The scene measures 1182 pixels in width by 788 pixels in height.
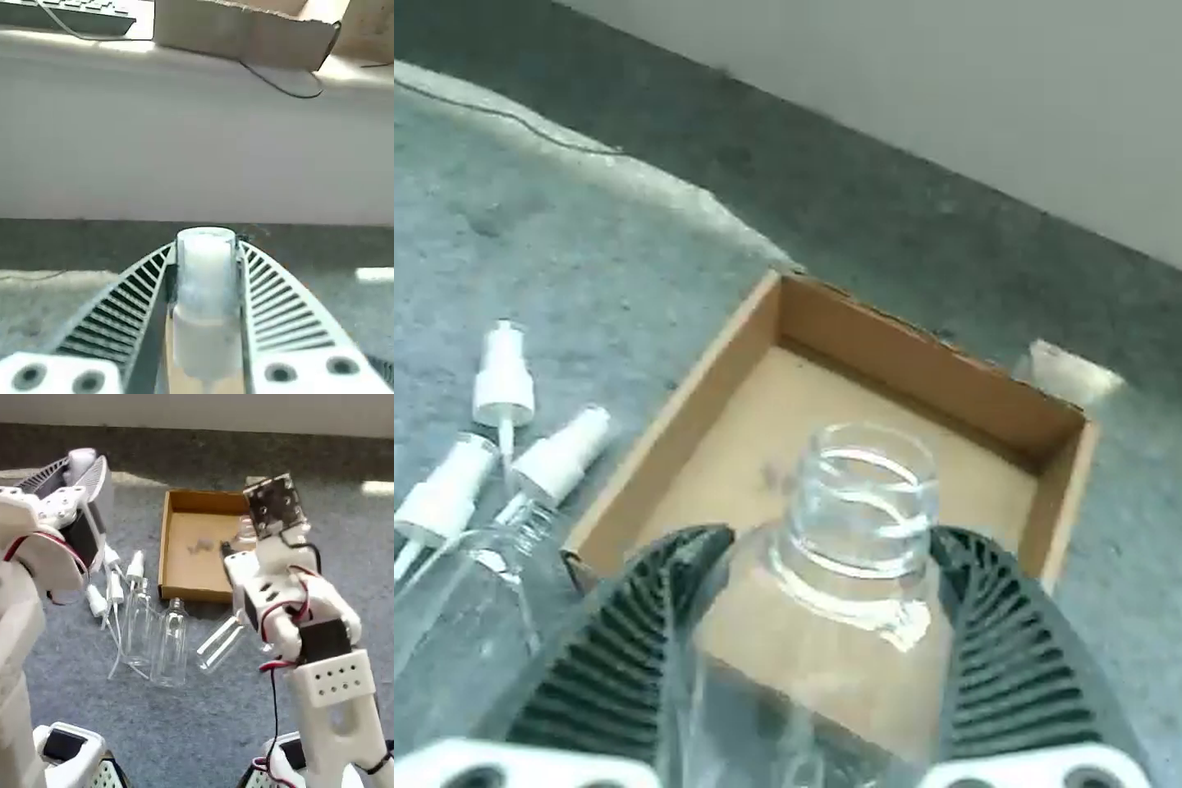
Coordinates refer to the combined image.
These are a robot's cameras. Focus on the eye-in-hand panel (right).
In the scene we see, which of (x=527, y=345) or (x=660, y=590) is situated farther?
(x=527, y=345)

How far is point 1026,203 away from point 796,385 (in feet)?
0.631

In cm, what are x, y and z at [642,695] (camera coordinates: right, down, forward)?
(-1.7, 3.5, 8.9)

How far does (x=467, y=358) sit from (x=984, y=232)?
0.270 m

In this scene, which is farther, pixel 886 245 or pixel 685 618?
pixel 886 245

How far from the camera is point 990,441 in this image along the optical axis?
33.1 cm

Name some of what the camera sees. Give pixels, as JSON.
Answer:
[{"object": "clear bottle", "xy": [859, 518]}]

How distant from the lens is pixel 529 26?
18.22 inches

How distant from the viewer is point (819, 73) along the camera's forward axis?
42.9cm

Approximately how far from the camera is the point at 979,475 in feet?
1.056

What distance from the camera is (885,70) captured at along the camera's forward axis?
408 mm

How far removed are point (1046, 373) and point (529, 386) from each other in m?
0.238

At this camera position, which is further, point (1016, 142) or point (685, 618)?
point (1016, 142)

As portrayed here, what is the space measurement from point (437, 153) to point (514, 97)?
0.189ft

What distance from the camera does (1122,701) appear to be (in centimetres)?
27.5

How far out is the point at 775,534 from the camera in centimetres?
11.5

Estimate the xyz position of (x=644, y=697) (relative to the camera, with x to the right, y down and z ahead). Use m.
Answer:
(-0.017, 0.036, 0.089)

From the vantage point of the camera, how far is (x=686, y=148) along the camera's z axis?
1.382ft
